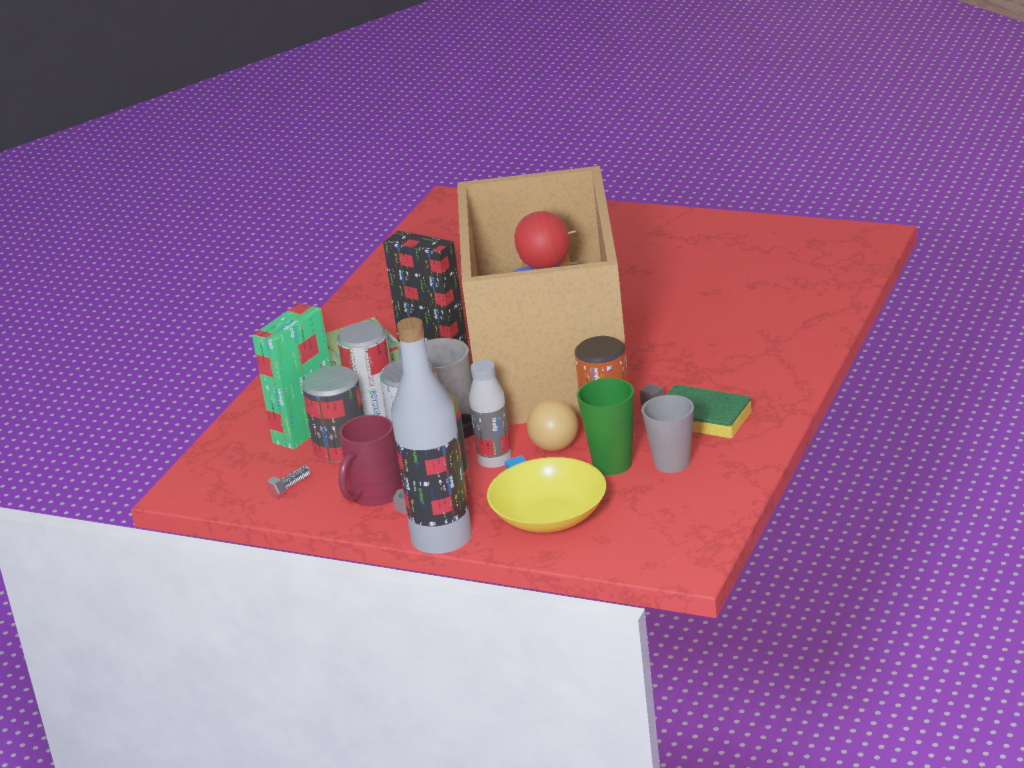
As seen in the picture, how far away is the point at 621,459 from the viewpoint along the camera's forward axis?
2829 mm

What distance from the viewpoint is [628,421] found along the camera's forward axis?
2.81 metres

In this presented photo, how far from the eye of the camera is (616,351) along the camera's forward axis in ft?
9.40

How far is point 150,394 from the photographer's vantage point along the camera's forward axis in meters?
4.58

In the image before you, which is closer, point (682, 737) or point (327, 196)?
point (682, 737)

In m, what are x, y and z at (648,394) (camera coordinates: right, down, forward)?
(0.181, 0.014, 2.962)

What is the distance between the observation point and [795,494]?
4011 mm

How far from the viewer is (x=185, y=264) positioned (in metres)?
5.07

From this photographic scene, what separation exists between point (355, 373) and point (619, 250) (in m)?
0.61

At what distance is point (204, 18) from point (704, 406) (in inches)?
132.72

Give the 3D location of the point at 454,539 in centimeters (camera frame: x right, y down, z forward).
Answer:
(-7.0, 19.0, 272.8)

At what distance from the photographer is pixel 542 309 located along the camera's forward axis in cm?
288.8

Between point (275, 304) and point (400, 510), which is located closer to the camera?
point (400, 510)

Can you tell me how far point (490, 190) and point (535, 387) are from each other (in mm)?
329

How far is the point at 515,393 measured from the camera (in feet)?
9.68

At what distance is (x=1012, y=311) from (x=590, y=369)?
6.112 ft
